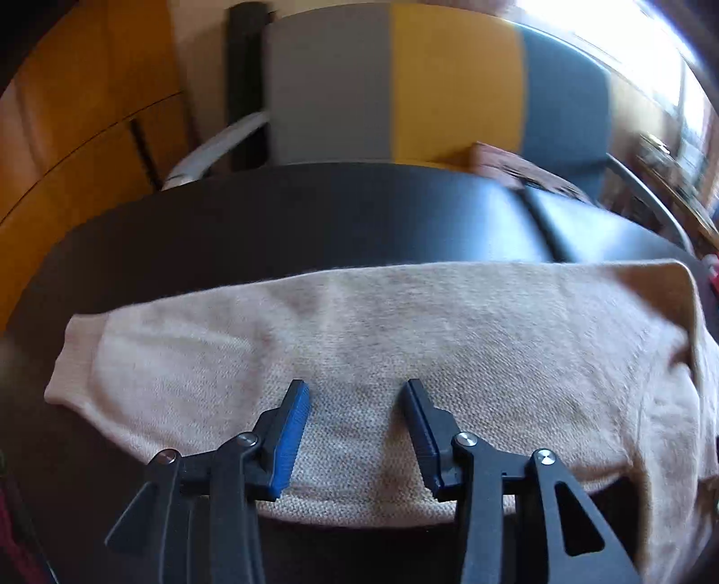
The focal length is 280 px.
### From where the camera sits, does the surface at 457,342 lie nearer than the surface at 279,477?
no

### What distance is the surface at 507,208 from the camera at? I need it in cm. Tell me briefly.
Estimated at 23.5 centimetres.

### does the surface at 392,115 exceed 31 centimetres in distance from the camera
yes

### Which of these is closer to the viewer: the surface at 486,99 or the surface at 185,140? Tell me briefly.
The surface at 486,99 is the nearer one.

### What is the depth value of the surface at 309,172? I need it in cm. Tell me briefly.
Roughly 30.1 centimetres.

